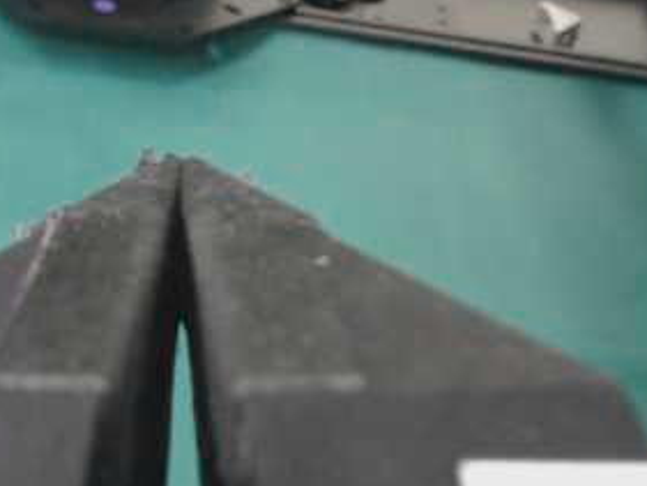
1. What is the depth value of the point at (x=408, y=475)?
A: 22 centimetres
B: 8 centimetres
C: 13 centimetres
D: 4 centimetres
B: 8 centimetres
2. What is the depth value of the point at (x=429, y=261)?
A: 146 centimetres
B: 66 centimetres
B: 66 centimetres
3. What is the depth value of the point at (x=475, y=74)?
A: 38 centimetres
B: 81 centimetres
B: 81 centimetres
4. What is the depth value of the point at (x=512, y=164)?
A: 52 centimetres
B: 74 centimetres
B: 74 centimetres
